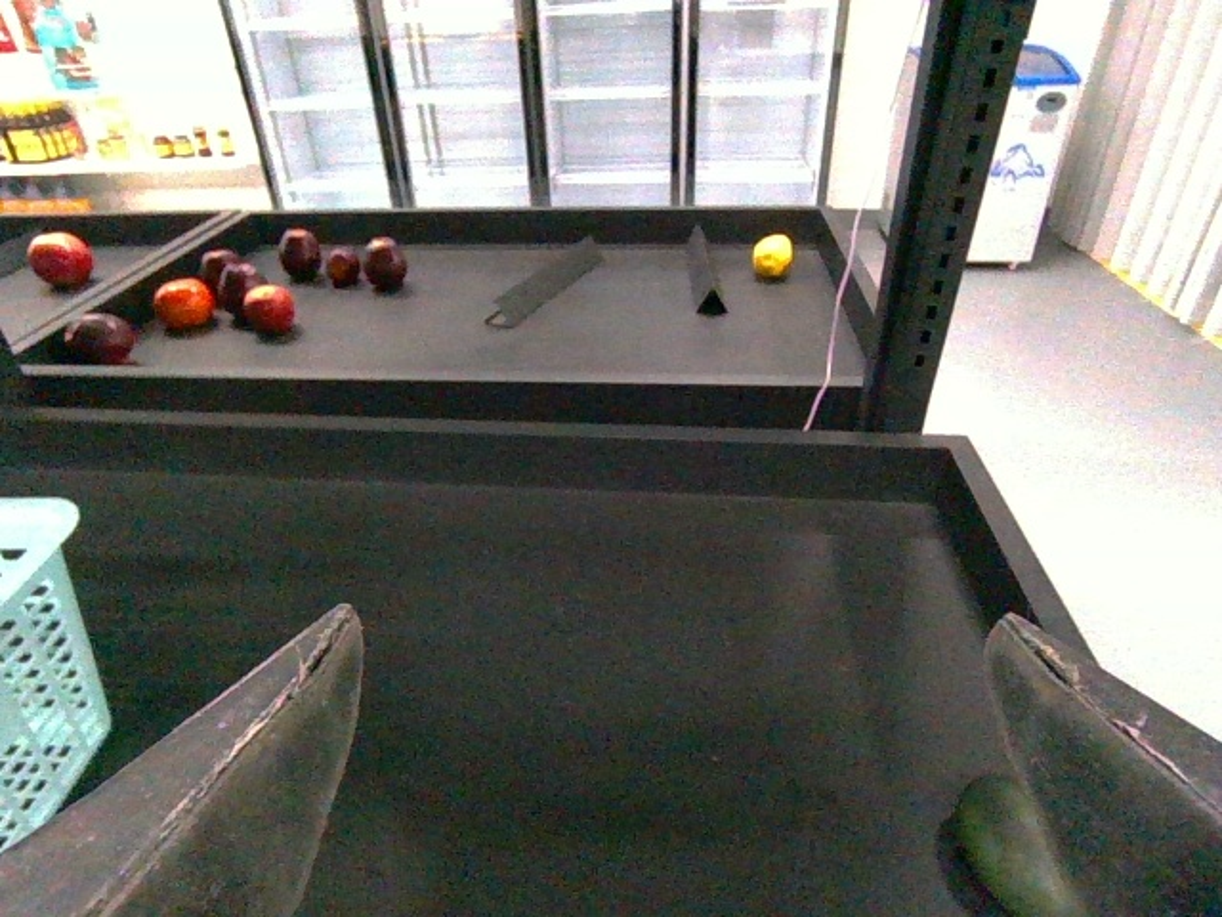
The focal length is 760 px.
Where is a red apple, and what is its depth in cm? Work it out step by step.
Pixel: (62, 258)
Edge pixels: (51, 285), (69, 233)
Apparent span = √((69 - 51)² + (285 - 233)²) = 55 px
True span ≈ 10.2 cm
Depth = focal length × true span / apparent span = 760 × 10.2 / 55 = 140.9 cm
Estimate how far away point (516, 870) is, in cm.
47.9
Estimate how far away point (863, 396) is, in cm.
82.3
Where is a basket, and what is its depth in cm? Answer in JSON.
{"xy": [52, 702], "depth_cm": 49.2}
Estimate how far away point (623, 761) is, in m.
0.543
